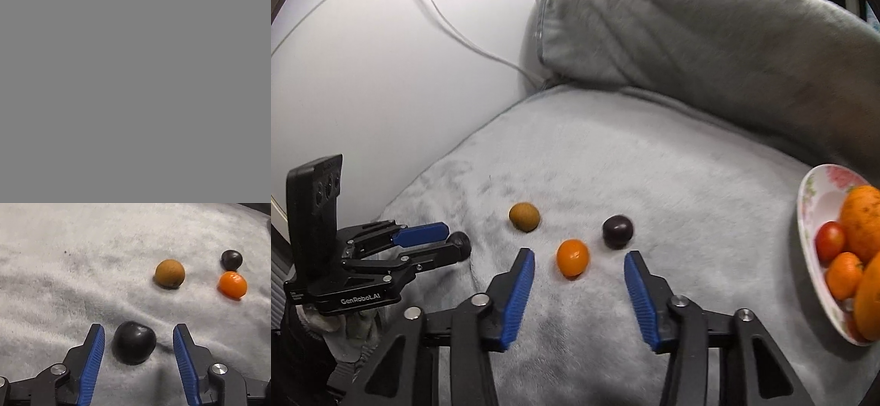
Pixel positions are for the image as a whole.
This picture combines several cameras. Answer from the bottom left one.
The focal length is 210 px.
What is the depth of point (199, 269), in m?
0.206
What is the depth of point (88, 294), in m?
0.153
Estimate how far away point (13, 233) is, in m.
0.183
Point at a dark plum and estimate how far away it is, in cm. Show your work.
Pixel: (134, 346)
Opposite edges: (113, 335), (153, 352)
Size in pixels = √((153 - 113)² + (352 - 335)²) = 43 px
Physical size ≈ 2.7 cm
Depth = focal length · physical size / size in pixels = 210 · 2.7 / 43 = 13.2 cm
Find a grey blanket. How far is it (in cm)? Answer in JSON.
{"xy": [24, 260], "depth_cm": 16.2}
